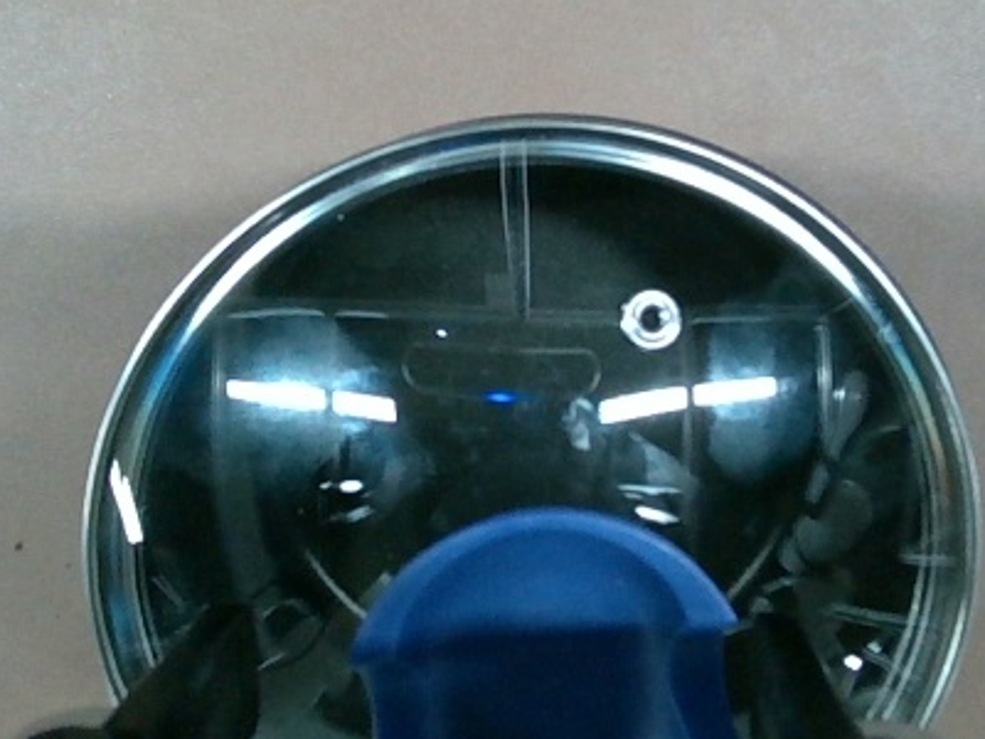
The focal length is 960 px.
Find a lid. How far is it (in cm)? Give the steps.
Location: (510, 314)
Edges: (99, 632), (927, 338)
Size in the image = √((927 - 99)² + (632 - 338)²) = 879 px
Physical size ≈ 16.5 cm
Depth = focal length · physical size / size in the image = 960 · 16.5 / 879 = 18.0 cm
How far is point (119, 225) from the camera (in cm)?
25.4
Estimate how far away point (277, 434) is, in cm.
18.0
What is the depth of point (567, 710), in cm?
13.8
